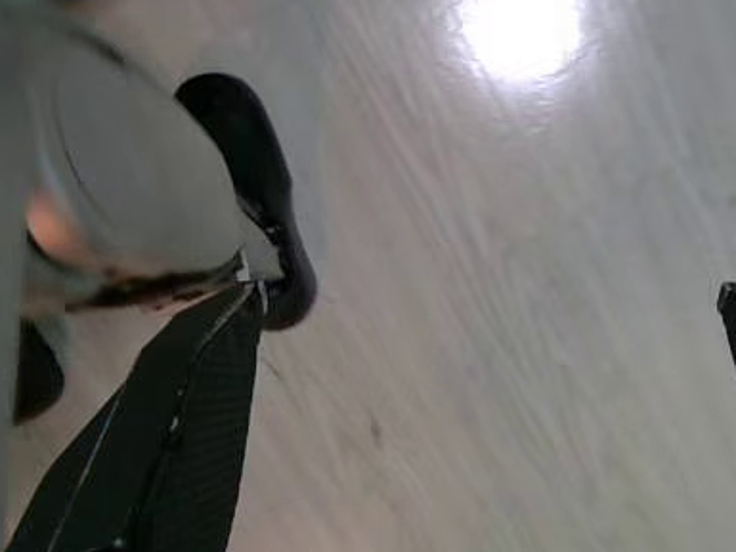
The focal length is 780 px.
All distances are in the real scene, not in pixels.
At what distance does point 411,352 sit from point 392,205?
0.118 metres

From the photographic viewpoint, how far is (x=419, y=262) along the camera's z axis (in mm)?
593

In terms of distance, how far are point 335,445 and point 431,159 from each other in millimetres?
241

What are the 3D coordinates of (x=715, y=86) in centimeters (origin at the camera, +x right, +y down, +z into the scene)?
(26.5, -14.4, 55.7)

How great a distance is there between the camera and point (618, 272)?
597 millimetres

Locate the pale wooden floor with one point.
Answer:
(624, 233)

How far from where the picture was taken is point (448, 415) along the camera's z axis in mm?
627

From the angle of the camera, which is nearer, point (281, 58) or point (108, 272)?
point (108, 272)

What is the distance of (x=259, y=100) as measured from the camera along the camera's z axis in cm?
55.5

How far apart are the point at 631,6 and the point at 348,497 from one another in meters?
0.443

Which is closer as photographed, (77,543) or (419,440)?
(77,543)

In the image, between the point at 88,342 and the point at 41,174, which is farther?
the point at 88,342

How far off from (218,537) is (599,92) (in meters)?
0.530

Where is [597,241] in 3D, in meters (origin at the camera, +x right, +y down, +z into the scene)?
(0.180, -0.027, 0.590)

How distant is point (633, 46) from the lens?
0.548 meters

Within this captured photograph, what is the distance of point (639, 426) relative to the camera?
633mm

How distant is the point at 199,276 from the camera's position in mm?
350

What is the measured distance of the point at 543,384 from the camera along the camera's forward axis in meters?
0.622
